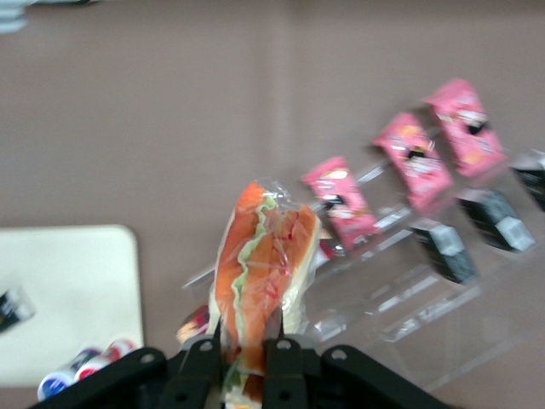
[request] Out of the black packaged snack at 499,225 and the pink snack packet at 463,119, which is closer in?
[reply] The nearer one is the black packaged snack.
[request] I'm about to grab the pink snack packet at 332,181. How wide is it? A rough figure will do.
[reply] 5 centimetres
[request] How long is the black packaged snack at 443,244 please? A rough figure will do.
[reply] My estimate is 8 centimetres.
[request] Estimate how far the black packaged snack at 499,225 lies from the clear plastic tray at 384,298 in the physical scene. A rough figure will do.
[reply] ~21 centimetres
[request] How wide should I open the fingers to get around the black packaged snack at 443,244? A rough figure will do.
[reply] roughly 4 centimetres
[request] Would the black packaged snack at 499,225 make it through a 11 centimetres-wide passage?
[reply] Yep
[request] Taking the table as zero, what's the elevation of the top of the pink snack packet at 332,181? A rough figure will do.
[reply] Its top is 7 centimetres up.
